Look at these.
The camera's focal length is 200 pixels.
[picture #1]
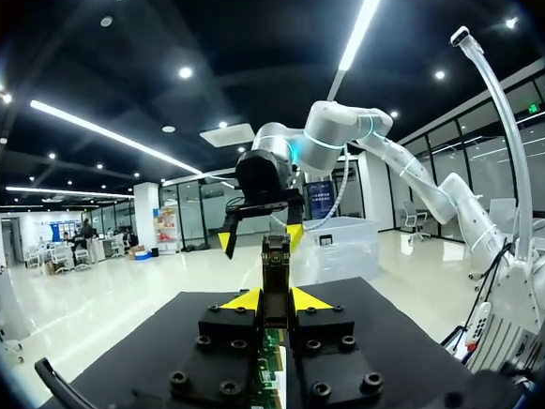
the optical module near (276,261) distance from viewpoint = 0.11 metres.
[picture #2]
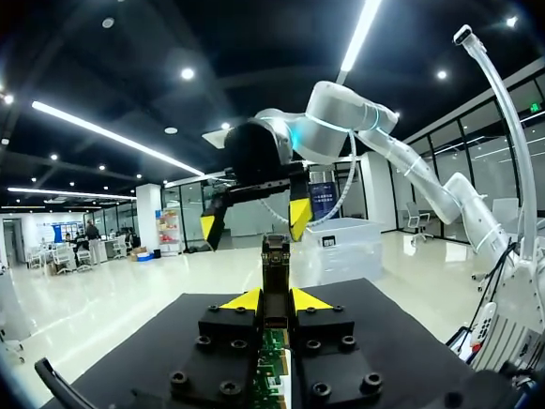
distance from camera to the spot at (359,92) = 2.51 metres.
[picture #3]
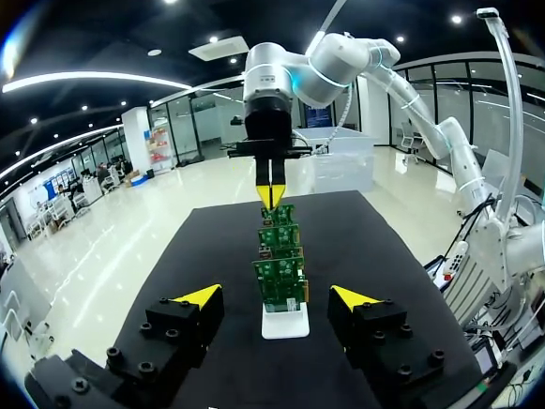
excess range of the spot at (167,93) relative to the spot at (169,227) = 2.25 metres.
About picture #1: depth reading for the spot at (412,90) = 2.21 metres.
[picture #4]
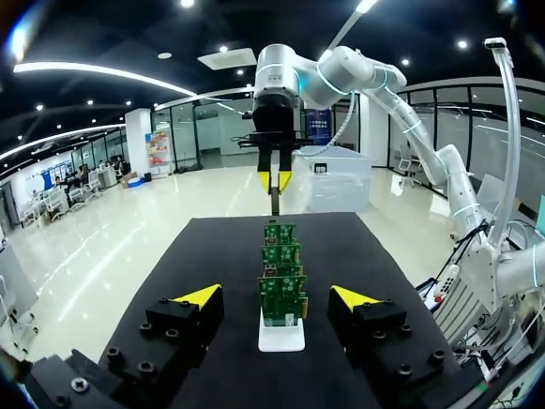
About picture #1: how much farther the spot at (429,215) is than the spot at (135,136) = 1.16 metres.
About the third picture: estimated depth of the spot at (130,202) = 3.58 metres.
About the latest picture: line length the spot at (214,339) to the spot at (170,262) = 0.31 metres.
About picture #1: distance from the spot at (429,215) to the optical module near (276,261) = 5.80 metres.
